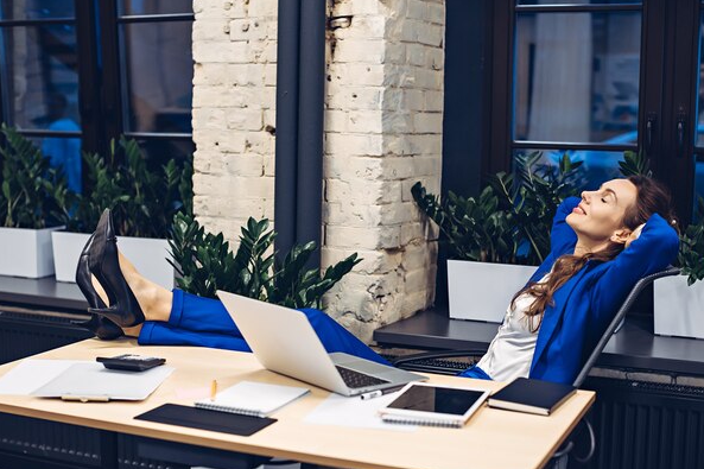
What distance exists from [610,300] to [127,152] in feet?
7.72

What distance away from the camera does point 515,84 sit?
4243 mm

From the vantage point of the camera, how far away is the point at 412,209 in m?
4.03

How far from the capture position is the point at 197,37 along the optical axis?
4064mm

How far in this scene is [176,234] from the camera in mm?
3834

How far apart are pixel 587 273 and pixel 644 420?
2.07 feet

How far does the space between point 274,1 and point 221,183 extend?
728 millimetres

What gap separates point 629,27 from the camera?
4039 mm

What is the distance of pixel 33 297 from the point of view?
4.39 meters

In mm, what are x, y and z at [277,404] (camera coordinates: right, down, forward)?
(-170, 387, 2370)

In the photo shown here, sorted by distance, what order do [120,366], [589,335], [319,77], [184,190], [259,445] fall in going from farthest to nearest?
[184,190]
[319,77]
[589,335]
[120,366]
[259,445]

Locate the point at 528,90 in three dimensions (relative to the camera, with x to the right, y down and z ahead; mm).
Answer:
(718, -583, 4228)

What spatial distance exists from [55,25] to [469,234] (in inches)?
95.6

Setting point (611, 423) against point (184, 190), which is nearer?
point (611, 423)

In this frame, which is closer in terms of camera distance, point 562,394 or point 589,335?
point 562,394

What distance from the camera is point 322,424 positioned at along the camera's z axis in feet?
7.33

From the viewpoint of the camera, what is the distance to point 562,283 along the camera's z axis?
329 centimetres

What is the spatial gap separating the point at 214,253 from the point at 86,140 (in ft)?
5.63

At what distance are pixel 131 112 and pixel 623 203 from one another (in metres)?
2.56

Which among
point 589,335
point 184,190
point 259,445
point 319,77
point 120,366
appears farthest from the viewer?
point 184,190

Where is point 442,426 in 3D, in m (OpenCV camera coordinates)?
(0.19, 0.41, 2.23)

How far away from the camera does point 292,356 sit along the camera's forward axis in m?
2.51

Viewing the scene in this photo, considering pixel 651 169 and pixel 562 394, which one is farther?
pixel 651 169
